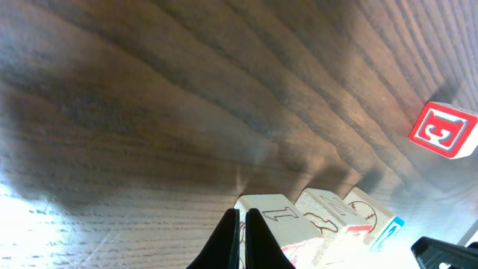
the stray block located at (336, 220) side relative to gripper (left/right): right
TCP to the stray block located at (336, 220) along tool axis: 0.015 m
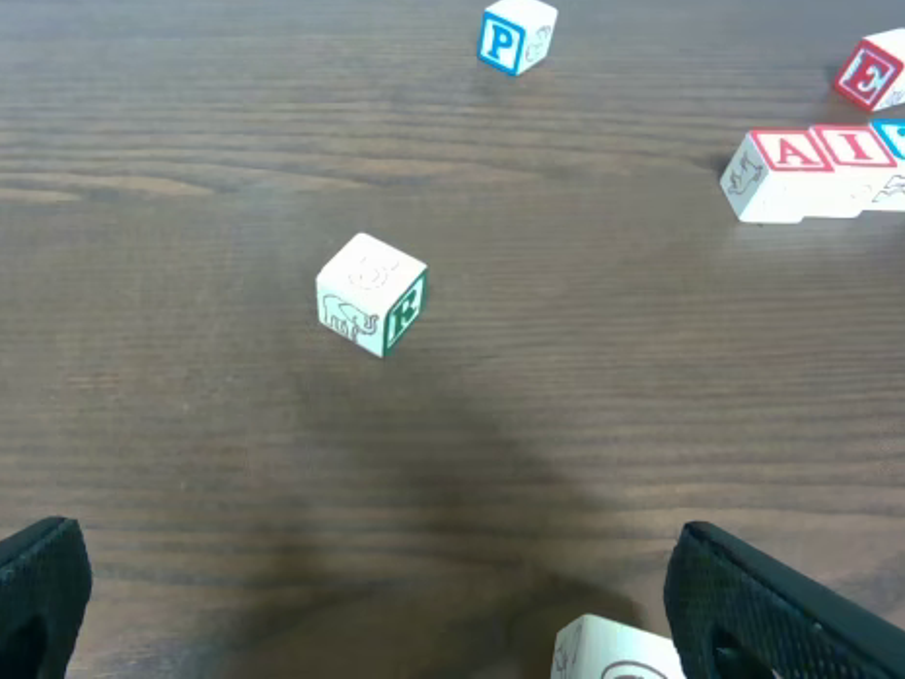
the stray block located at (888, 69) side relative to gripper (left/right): right
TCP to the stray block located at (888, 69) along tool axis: 0.291 m
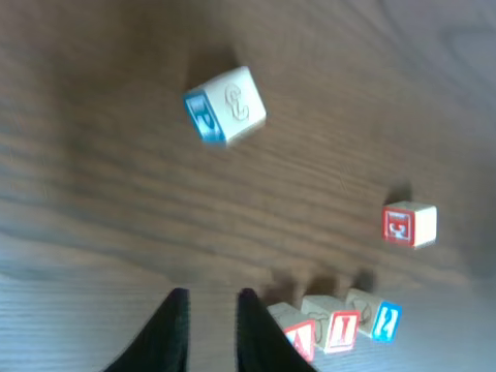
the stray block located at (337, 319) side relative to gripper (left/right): right
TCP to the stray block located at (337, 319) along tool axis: 0.097 m
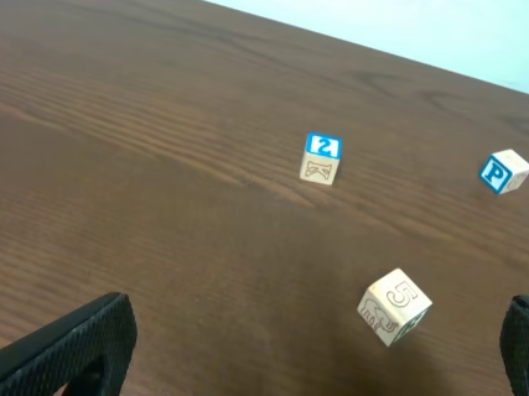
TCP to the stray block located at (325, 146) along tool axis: 0.240 m
